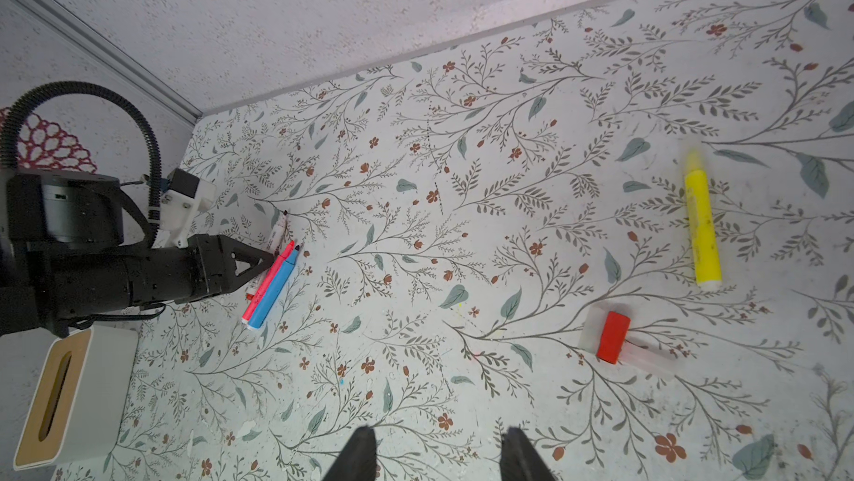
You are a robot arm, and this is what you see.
Query: From the camera's view, does putting your hand on the left side of the blue pen @ (x=278, y=283) and pushing move the blue pen @ (x=278, y=283) toward the yellow pen @ (x=703, y=235)?
Result: Yes.
Query: To narrow the gap between the pink pen @ (x=287, y=252) and the red cap @ (x=615, y=323) by nudging only the red cap @ (x=615, y=323), which side of the red cap @ (x=615, y=323) do you touch, right or left, in the camera's view?
Result: Right.
Query: To put a marker next to the red cap @ (x=615, y=323) on the side farthest from the blue pen @ (x=278, y=283), should it go on the right or left of the red cap @ (x=615, y=323) in the photo?
Result: Right.
Query: Suppose a straight sweep across the picture passes the yellow pen @ (x=703, y=235) and then the pink pen @ (x=287, y=252). Does it end on the left or right side?
Result: Left.
Query: If the yellow pen @ (x=703, y=235) and the blue pen @ (x=278, y=283) were towed in a line straight toward the camera, would the blue pen @ (x=278, y=283) be in front?
Result: No.
